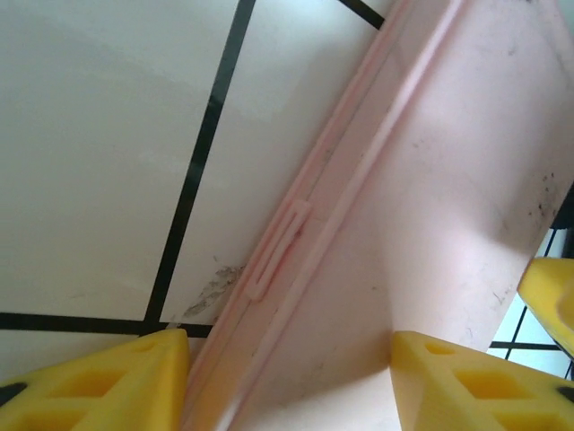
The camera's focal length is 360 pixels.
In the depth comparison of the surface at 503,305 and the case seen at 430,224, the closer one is the case seen at 430,224.
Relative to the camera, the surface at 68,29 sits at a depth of 6.9 centimetres.
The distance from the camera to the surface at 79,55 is 7.0 centimetres.
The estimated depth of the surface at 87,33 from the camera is 7.0 centimetres.
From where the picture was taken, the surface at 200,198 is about 9.0 centimetres away.
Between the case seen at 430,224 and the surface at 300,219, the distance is 3.5 centimetres.
